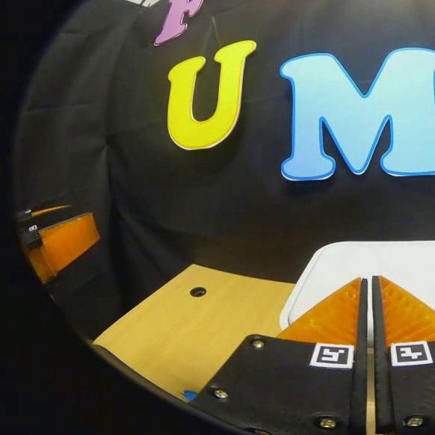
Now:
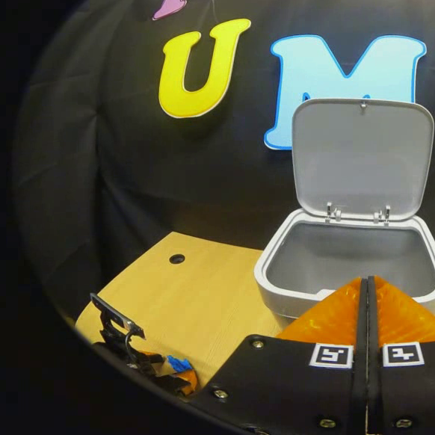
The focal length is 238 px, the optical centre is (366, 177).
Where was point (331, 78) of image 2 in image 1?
[348, 98]
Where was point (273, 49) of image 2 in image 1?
[283, 71]
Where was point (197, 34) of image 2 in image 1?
[202, 59]
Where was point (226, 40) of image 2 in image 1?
[232, 64]
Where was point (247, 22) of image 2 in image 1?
[251, 44]
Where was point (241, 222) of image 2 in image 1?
[266, 255]
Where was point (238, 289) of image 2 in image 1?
[263, 322]
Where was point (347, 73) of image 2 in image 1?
[364, 92]
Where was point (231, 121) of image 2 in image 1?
[245, 151]
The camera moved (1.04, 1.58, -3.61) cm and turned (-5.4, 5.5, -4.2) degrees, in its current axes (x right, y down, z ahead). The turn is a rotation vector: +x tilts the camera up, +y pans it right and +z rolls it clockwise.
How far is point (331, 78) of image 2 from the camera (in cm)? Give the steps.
Match in image 1: (348, 98)
Lens distortion: too large to triangulate
Depth by eye ~ 45.6 cm
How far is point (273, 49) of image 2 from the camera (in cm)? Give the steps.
Match in image 1: (283, 71)
Lens distortion: too large to triangulate
Depth by eye ~ 43.3 cm
